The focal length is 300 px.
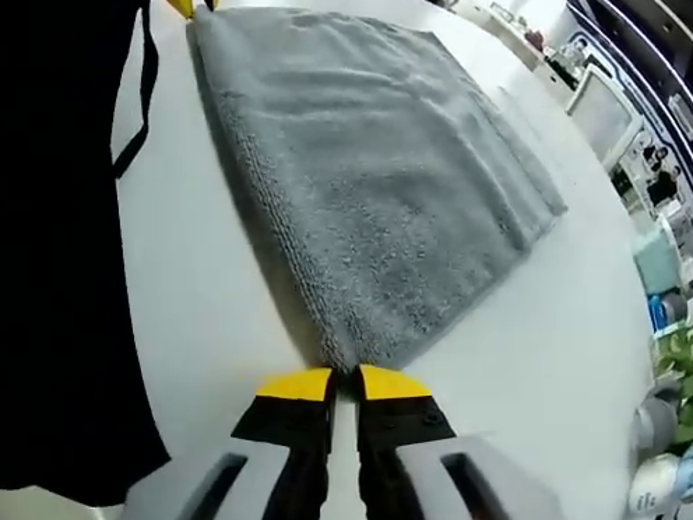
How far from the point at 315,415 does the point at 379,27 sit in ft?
1.34

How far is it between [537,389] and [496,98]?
40.6cm

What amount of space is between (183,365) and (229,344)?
0.072 ft

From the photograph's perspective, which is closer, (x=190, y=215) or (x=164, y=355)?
(x=164, y=355)

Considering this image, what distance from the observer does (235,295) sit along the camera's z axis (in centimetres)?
12.0

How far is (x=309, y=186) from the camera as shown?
15.1 centimetres

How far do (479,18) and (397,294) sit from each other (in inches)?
135.44

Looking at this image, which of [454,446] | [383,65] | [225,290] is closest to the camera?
[454,446]

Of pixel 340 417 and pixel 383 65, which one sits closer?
pixel 340 417

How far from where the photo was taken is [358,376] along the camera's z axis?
0.352 ft

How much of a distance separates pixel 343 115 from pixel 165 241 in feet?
0.46

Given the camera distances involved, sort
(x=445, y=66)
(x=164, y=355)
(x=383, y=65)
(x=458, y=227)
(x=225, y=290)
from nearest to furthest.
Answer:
1. (x=164, y=355)
2. (x=225, y=290)
3. (x=458, y=227)
4. (x=383, y=65)
5. (x=445, y=66)

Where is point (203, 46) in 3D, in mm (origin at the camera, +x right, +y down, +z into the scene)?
(-110, -162, 163)

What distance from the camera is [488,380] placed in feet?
0.51

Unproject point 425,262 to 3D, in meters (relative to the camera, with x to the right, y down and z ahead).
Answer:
(0.045, 0.002, 0.164)

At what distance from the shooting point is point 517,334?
0.18 meters

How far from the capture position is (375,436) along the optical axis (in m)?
0.07

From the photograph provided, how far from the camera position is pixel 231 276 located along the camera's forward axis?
0.12 m

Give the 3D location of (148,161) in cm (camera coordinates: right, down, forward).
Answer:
(-10.4, -5.0, 12.4)

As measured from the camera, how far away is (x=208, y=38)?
16.5cm

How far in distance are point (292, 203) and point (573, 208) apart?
15.71 inches

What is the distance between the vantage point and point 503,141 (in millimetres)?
284

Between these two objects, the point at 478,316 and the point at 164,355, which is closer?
the point at 164,355
